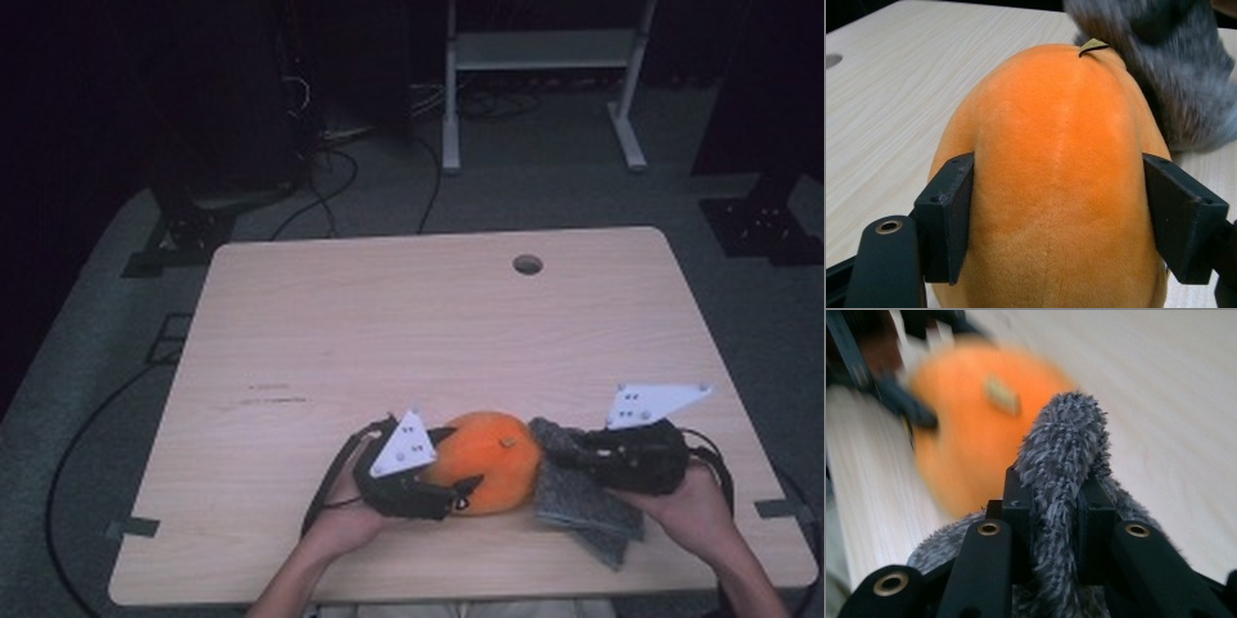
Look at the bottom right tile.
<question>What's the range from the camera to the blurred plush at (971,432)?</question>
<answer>Around 13.2 cm.</answer>
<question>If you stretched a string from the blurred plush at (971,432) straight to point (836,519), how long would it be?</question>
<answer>I get 29.6 cm.</answer>
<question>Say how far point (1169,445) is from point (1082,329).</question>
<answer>Close to 21.1 cm.</answer>
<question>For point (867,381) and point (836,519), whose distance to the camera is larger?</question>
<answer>Looks like point (836,519).</answer>
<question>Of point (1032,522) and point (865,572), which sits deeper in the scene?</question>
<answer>Point (865,572) is the farther one.</answer>
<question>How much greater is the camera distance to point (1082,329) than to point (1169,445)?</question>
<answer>Point (1082,329) is farther by 12.4 cm.</answer>
